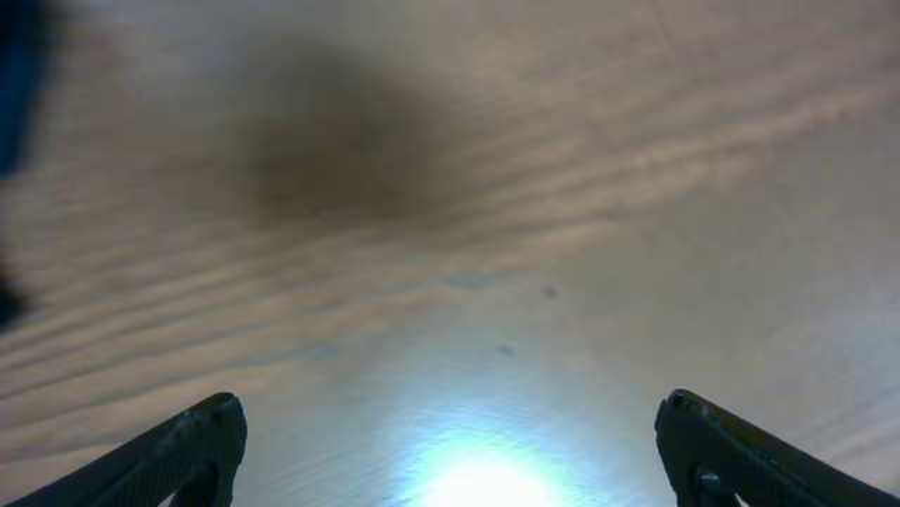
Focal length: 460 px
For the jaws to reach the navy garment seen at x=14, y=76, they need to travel 208mm to the left, 53mm up and 159mm forward.
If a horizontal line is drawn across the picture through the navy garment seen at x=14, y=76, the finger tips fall below it.
